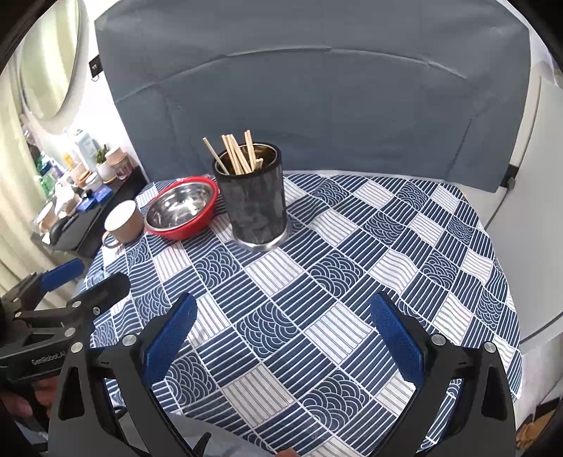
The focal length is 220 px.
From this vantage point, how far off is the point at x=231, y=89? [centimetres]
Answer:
38.5 centimetres
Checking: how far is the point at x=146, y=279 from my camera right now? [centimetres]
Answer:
36.9 centimetres
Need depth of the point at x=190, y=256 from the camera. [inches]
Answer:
15.7 inches
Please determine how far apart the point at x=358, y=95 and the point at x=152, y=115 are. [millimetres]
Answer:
506 millimetres
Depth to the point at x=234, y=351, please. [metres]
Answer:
0.277 metres
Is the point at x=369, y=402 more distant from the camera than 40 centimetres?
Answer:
Nope
